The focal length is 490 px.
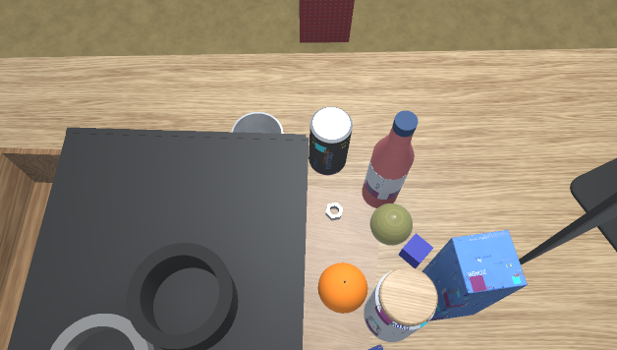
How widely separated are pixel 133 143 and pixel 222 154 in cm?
11.1

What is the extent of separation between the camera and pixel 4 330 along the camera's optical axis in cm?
60.8

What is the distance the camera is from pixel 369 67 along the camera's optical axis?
965 mm

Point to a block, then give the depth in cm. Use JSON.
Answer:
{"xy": [416, 251], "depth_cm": 77.0}

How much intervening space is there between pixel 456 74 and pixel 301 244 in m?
0.578

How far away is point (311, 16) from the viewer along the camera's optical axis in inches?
76.94

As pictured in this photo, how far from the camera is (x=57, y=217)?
548 millimetres

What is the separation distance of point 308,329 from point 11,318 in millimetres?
405

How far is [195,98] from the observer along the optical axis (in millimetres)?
926

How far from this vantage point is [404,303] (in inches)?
24.45

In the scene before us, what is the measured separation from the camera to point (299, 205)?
1.838 feet

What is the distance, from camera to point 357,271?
2.387ft

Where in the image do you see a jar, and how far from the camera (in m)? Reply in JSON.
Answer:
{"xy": [400, 304], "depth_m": 0.620}

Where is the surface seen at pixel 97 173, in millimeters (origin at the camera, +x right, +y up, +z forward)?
(-249, 2, 573)

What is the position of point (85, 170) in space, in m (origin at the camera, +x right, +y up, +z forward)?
(-0.264, 0.005, 0.574)
